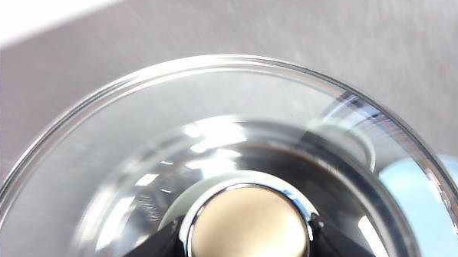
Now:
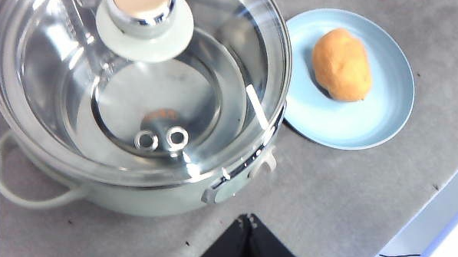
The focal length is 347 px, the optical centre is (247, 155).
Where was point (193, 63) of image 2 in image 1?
hidden
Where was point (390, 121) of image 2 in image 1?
out of view
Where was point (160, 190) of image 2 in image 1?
out of view
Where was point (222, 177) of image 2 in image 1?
out of view
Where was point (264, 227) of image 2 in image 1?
on the gripper
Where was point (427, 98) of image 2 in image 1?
out of view
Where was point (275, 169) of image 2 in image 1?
out of view
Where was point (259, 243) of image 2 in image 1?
on the gripper
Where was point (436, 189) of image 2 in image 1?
out of view
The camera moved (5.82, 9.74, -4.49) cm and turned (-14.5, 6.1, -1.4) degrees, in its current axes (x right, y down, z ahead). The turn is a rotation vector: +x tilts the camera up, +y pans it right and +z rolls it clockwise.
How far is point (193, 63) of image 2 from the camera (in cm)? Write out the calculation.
Same point in image 1: hidden, so can't triangulate
Estimated depth ≈ 39.7 cm
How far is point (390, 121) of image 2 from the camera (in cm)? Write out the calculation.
Same point in image 1: out of view, so can't triangulate
Estimated depth ≈ 45.5 cm
